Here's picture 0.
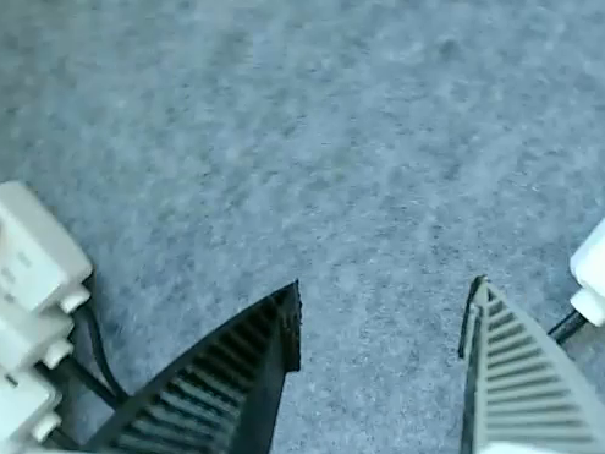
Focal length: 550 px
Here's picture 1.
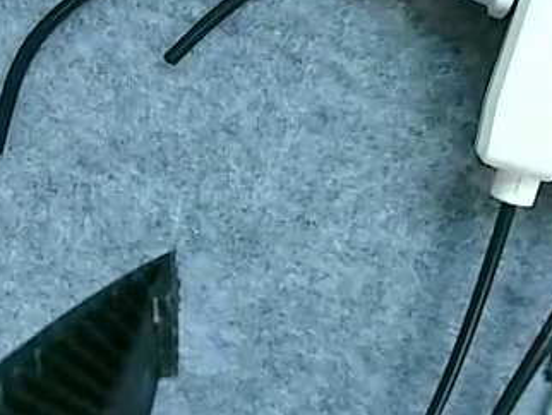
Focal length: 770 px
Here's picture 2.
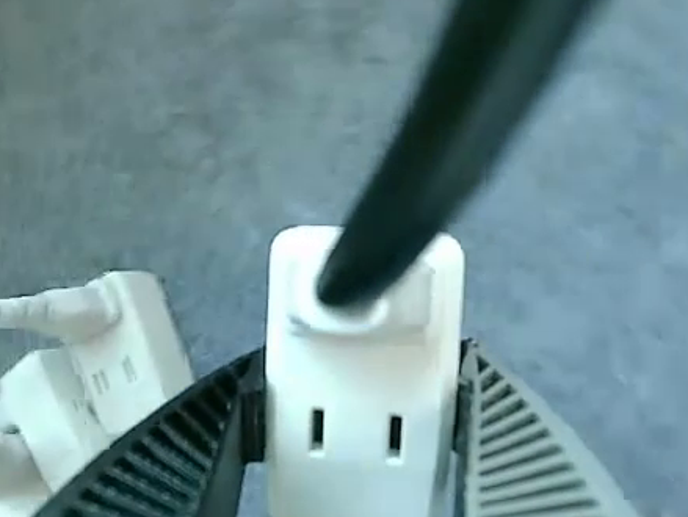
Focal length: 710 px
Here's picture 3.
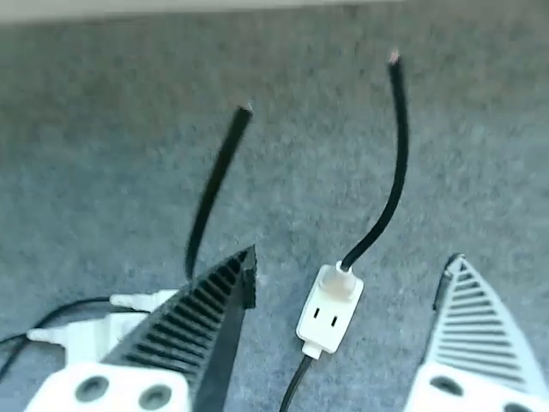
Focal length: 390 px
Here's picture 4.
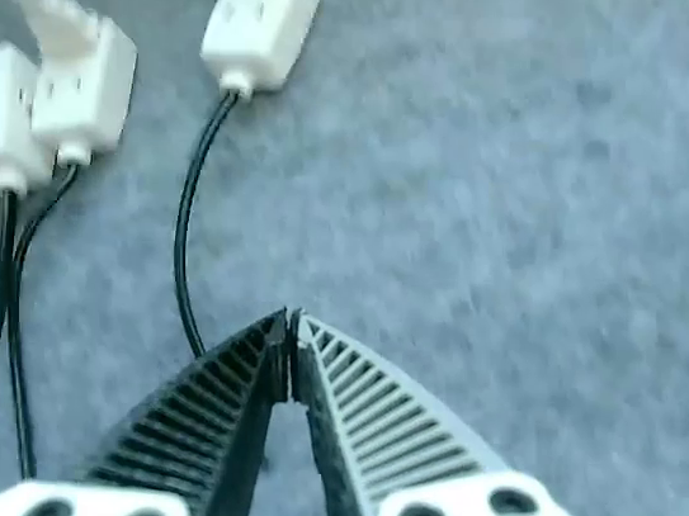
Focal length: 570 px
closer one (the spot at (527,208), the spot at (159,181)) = The spot at (527,208).
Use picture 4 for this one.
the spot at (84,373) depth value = 18cm.
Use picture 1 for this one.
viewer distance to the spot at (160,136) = 21cm.
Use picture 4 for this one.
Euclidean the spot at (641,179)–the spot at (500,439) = 8cm.
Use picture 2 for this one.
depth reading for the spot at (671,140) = 18cm.
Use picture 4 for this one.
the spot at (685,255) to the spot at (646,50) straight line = 7cm.
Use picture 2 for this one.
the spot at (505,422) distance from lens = 11cm.
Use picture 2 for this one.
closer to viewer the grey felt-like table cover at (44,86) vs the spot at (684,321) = The spot at (684,321).
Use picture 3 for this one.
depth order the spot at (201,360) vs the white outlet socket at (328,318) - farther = The white outlet socket at (328,318).
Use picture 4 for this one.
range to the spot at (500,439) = 15cm.
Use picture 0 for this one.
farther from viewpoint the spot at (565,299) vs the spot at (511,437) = The spot at (565,299).
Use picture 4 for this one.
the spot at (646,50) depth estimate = 17cm.
